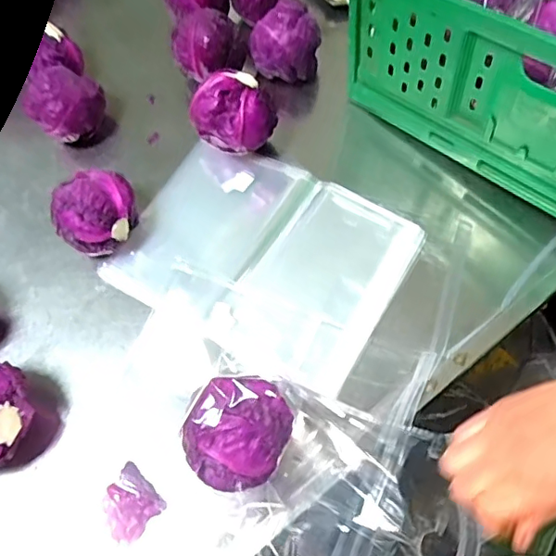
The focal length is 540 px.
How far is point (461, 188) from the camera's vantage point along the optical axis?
0.76 metres

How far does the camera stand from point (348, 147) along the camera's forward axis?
0.89 m

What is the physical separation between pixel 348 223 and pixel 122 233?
0.28 metres

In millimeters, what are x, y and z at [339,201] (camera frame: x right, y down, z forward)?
(80, -99, 702)

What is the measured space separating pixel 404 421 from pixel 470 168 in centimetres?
36.7

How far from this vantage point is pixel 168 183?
74.8 cm

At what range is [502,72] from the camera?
0.59 metres

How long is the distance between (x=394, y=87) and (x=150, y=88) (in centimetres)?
35.5

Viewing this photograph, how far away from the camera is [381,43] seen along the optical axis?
26.69 inches

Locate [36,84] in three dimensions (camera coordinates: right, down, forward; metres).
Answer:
(-0.312, -0.249, 0.698)

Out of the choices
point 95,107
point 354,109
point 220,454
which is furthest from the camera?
point 354,109

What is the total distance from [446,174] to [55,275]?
1.788ft

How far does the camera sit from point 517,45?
0.55 metres

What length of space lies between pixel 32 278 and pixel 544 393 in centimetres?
58.8

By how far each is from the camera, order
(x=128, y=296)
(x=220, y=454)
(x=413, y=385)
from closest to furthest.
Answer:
1. (x=220, y=454)
2. (x=413, y=385)
3. (x=128, y=296)

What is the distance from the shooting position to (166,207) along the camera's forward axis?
2.389 feet

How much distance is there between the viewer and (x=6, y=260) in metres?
0.69

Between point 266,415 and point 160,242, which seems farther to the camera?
point 160,242

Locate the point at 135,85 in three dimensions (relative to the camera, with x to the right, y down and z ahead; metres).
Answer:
(-0.210, -0.284, 0.798)

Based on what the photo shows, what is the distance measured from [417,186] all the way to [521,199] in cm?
16.1

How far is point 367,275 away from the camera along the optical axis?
0.69 meters

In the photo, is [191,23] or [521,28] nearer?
[521,28]

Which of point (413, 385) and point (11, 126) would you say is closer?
point (413, 385)
